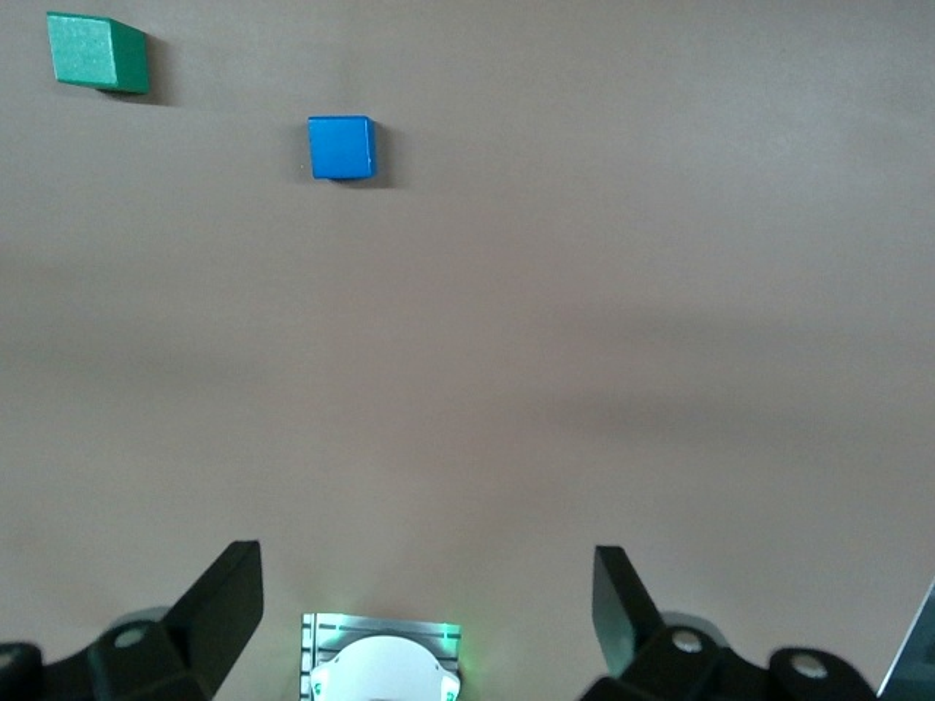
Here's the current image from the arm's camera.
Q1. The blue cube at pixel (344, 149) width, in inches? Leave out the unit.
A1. 2

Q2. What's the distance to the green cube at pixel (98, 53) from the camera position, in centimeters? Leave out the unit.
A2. 44

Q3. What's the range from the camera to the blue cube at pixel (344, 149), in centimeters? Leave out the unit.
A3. 47

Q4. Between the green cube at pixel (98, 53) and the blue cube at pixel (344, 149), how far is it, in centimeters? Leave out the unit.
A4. 20

